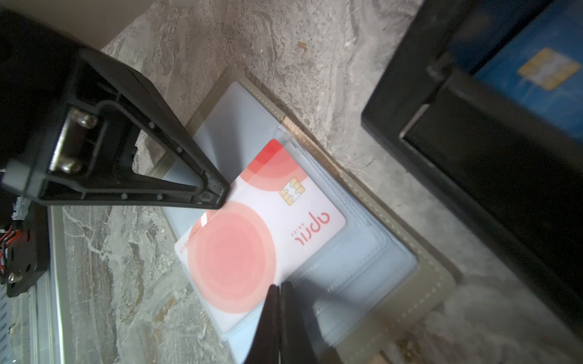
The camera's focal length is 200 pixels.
Query: how far away is the grey marbled tabletop at pixel (x=284, y=47) from the camera in this shot
Measure in m.
Result: Approx. 0.130 m
Query: Which one is closer to the lens, the gold chip at pixel (x=291, y=190) or the black bin at pixel (x=473, y=151), in this image?
Result: The black bin
Query: Would the point at (x=238, y=108) be more than 0.2 m from the camera in this shot?
Result: No
Query: Depth to the point at (x=363, y=77), please. Measure in m.
Result: Approx. 0.105 m
Query: How much distance separates the camera from the card holder at pixel (x=432, y=284)? Measure in m.
Result: Approx. 0.077 m
Query: If you measured from the camera, how much farther would the point at (x=256, y=310) be than the point at (x=424, y=55)? Measure in m.
Result: Approx. 0.051 m
